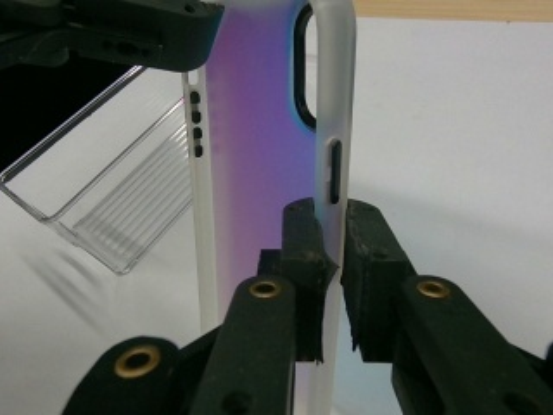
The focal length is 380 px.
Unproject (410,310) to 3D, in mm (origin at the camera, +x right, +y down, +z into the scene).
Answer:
(24, 18, 65)

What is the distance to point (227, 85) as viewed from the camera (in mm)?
119

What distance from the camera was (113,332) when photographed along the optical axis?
25.6cm

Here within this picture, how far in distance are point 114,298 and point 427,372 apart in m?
0.26

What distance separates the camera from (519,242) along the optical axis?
0.663ft

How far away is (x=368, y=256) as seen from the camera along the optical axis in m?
0.08

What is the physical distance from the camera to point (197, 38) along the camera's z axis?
114mm

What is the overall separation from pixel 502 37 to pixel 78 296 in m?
0.41

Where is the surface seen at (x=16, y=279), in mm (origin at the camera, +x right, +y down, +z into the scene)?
(-216, 60, 322)

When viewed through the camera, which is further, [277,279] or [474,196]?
[474,196]

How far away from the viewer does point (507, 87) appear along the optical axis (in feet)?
0.91

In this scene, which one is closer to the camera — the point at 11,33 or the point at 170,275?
the point at 11,33

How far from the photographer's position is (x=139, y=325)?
0.830 ft

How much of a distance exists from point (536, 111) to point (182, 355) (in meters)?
0.29

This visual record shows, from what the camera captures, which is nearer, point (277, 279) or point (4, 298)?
point (277, 279)

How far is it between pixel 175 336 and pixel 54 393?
8.4cm

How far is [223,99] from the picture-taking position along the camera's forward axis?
12.1 cm
